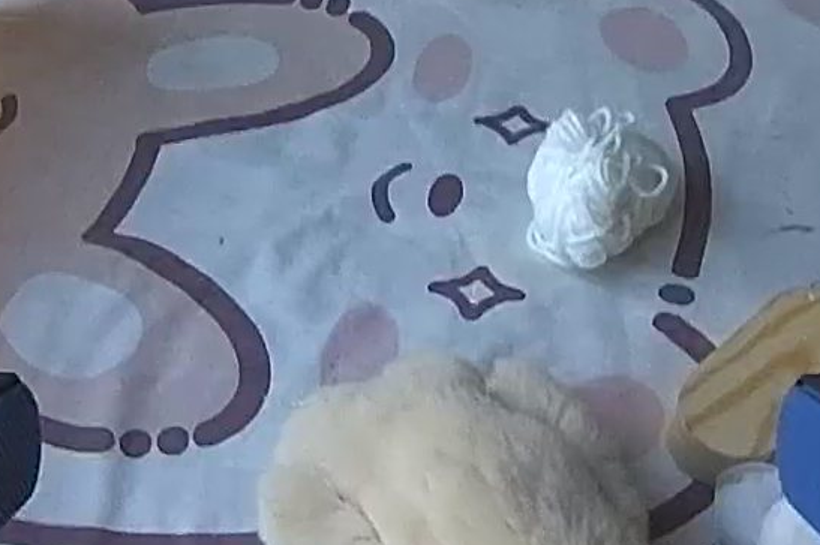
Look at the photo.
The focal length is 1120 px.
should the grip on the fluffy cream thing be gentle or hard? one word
Gentle
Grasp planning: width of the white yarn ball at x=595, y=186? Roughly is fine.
Roughly 62 millimeters.
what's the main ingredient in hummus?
Chickpeas
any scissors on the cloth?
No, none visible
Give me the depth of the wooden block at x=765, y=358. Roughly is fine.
394 millimeters or so.
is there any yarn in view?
Yes, a white ball
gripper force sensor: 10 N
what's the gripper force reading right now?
The gripper force sensor reads 10 N.
